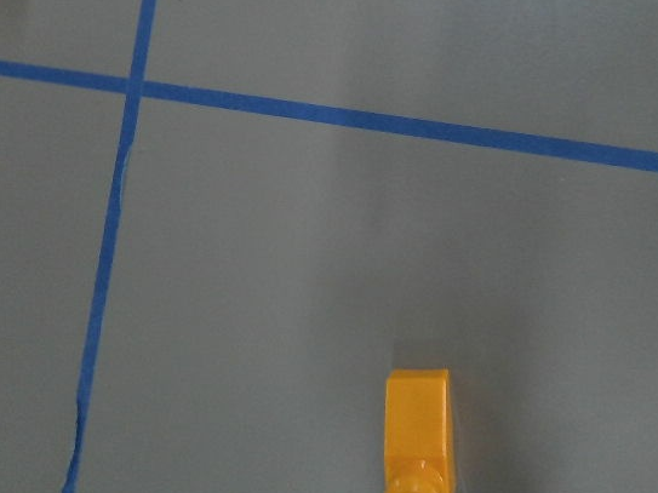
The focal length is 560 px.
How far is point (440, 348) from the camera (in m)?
0.306
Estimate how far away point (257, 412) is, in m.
0.325
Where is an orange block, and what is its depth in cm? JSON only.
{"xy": [417, 416], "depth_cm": 27.8}
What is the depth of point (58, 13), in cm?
35.1
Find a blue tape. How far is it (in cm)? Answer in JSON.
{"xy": [135, 85], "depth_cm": 34.1}
